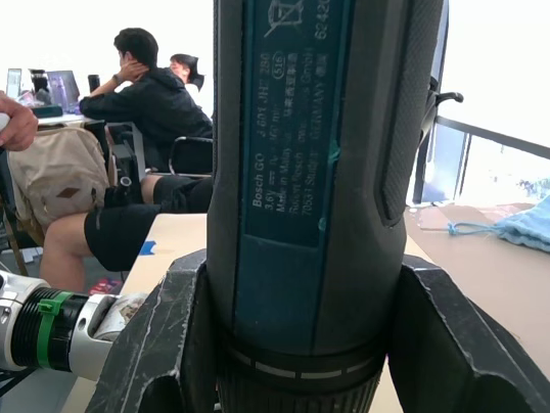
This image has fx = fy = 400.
Would you say the point at (172, 330) is behind the point at (40, 199), depth-wise, from the camera's view? Answer yes or no. no
Is the point at (546, 204) farther from the camera than the point at (308, 316)? Answer yes or no. yes
Which has the larger distance to the camera, the point at (327, 218) or the point at (11, 299)? the point at (11, 299)
How far apart are the point at (308, 316) and the point at (384, 239) in real space, point to point? 1.8 centimetres
What's the distance to the point at (384, 239) from the camera position? 6.7 centimetres
